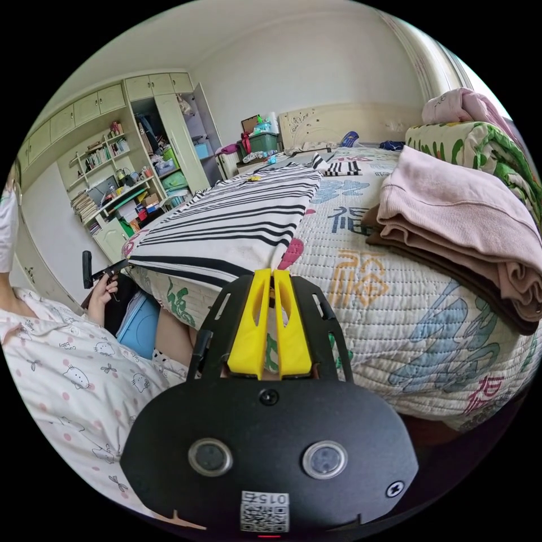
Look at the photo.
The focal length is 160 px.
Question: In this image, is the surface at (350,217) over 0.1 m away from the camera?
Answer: Yes

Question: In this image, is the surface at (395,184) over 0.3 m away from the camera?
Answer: No

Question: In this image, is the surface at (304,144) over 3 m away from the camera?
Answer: No

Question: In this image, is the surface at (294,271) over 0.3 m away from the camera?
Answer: No

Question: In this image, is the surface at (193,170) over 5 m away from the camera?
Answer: No

